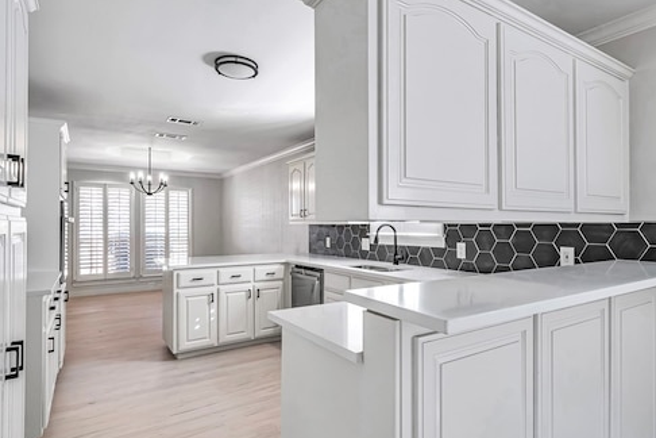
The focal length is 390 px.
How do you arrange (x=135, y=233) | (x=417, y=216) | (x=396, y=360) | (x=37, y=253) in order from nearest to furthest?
1. (x=396, y=360)
2. (x=417, y=216)
3. (x=37, y=253)
4. (x=135, y=233)

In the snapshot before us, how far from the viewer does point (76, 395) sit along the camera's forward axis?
9.70 feet

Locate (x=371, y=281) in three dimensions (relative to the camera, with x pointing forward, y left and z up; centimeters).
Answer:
(306, -35, -49)

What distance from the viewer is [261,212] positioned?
21.0 feet

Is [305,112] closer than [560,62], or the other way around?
[560,62]

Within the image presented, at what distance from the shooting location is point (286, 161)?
5.47 meters

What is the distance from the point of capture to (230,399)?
9.49 ft

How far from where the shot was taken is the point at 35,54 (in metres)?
2.63

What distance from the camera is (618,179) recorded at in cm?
204

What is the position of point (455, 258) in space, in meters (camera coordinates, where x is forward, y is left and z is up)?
(3.06, -1.02, -0.32)

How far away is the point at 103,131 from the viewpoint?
185 inches

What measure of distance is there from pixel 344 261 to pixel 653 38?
9.57ft

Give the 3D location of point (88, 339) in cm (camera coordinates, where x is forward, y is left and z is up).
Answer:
(436, 258, -131)

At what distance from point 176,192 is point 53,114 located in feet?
12.9

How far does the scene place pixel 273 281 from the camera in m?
4.26

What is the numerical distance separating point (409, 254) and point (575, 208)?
1871 millimetres

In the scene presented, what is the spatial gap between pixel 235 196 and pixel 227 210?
0.62 m

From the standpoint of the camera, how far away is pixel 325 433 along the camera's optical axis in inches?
54.8

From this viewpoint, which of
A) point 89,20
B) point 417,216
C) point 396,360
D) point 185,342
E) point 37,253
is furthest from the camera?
point 185,342

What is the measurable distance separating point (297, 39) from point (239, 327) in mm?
2843

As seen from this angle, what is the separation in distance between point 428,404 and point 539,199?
990 millimetres

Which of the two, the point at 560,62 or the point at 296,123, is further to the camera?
the point at 296,123

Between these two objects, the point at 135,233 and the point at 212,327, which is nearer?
the point at 212,327
